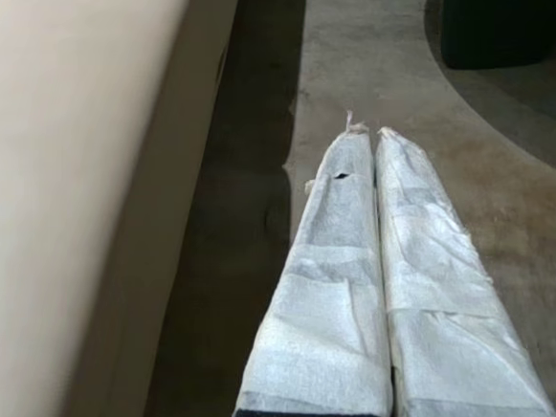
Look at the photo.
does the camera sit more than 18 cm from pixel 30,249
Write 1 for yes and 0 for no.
1
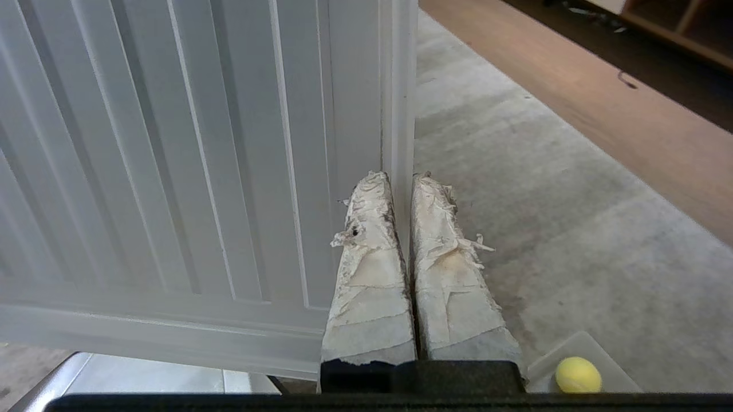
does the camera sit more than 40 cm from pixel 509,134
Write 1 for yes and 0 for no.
1
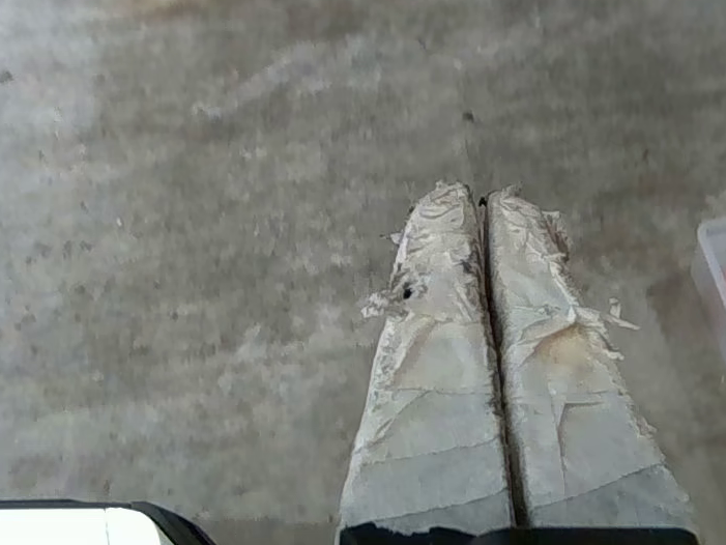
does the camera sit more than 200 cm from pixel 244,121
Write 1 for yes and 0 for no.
0
